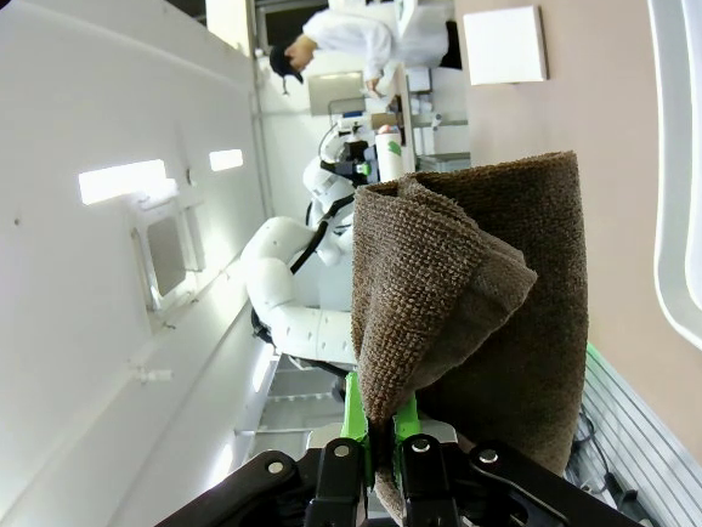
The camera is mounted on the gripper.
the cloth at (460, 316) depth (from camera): 0.11 m.
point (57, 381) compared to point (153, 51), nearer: Point (57, 381).
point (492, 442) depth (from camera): 0.10 m.
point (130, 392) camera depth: 2.35 m.
